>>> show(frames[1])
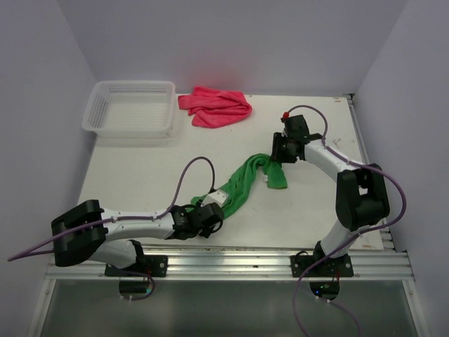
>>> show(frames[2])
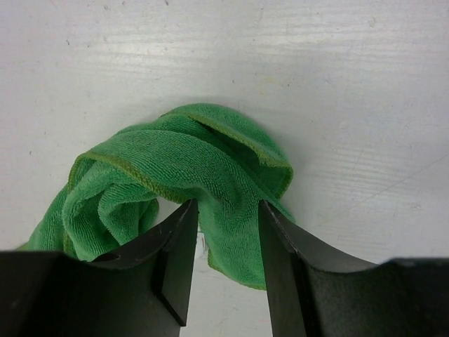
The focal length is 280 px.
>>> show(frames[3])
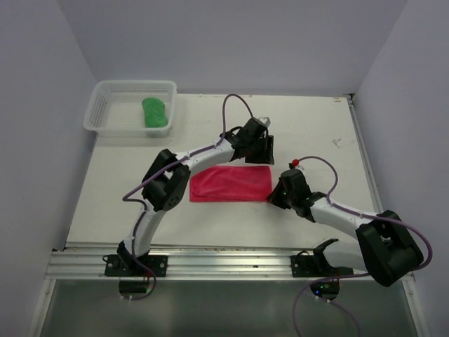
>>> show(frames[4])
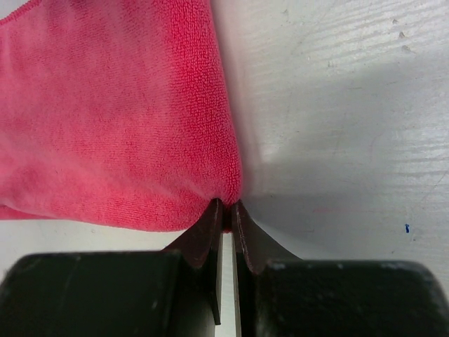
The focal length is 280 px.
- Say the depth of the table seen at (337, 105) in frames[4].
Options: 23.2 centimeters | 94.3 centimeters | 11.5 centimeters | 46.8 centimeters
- 11.5 centimeters
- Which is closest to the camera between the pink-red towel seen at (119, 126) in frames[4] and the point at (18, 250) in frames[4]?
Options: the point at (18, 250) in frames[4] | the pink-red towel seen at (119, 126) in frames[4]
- the pink-red towel seen at (119, 126) in frames[4]
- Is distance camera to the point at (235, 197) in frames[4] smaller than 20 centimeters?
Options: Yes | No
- Yes
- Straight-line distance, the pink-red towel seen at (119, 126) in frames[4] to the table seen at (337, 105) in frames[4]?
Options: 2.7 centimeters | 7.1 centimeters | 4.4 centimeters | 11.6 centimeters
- 11.6 centimeters
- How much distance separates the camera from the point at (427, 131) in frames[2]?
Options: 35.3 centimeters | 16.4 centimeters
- 16.4 centimeters
